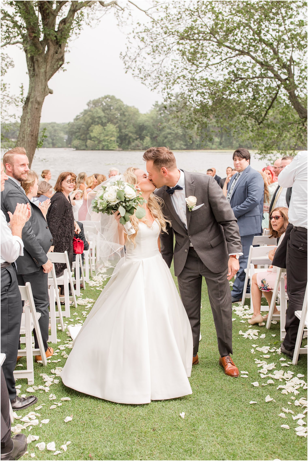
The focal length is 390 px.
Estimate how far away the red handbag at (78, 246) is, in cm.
645.7
